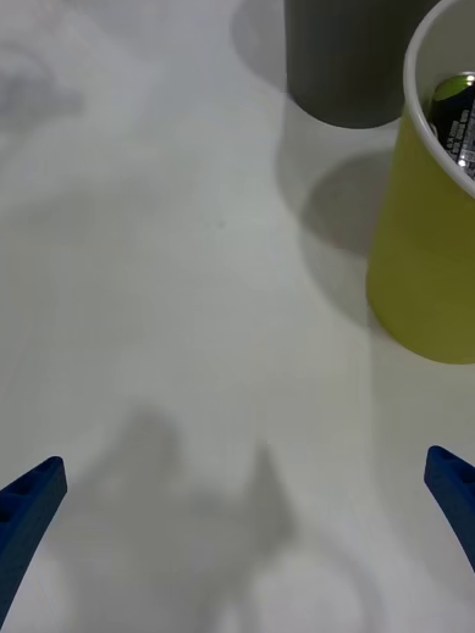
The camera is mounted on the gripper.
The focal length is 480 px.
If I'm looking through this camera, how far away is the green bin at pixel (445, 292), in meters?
0.318
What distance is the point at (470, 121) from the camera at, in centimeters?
29.7
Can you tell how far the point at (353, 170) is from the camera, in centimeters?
51.2
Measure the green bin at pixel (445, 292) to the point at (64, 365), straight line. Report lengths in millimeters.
320
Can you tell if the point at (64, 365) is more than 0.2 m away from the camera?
Yes.
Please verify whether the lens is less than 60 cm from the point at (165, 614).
Yes.
